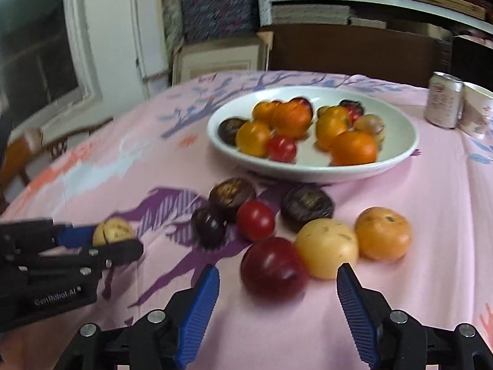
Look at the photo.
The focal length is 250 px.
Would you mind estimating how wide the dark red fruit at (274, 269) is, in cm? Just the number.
3.6

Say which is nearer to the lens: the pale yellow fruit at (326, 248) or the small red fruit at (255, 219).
pale yellow fruit

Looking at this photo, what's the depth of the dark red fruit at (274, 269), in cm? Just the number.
13.1

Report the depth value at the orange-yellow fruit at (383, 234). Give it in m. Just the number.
0.152

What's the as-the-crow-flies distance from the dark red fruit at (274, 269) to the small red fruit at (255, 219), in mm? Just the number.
52

